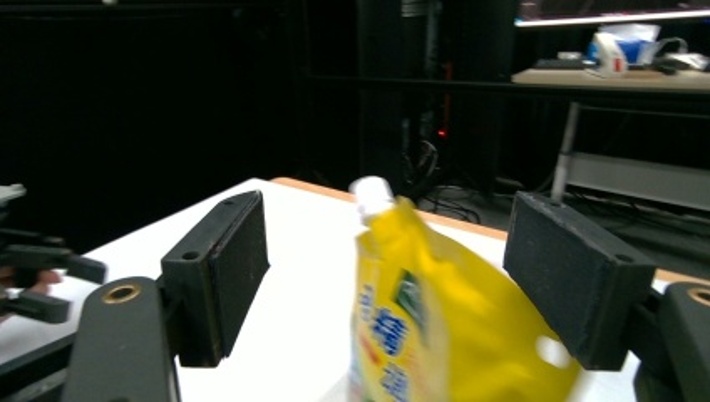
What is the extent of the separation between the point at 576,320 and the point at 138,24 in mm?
1215

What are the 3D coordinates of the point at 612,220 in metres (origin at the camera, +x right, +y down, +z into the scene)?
(1.217, 0.093, 1.708)

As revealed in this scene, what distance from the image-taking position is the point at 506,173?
201.8 centimetres

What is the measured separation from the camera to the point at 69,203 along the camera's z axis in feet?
3.021

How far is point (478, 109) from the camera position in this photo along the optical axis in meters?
1.868

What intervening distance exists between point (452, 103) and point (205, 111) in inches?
53.12

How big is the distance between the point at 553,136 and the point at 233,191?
5.493 ft

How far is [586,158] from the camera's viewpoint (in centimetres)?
147.0

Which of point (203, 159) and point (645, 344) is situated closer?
point (645, 344)

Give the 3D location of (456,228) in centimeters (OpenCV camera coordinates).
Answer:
(15.7, 4.3, 56.3)

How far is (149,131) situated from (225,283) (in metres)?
1.145

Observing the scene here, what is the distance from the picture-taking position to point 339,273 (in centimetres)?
47.6

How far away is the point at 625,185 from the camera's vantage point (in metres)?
1.424

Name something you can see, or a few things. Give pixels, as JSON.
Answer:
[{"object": "pouch", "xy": [436, 319]}]

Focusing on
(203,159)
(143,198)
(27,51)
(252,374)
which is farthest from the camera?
(203,159)

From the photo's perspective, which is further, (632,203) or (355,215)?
(632,203)

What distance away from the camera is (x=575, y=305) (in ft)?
0.265

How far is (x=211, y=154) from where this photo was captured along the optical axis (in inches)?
47.94
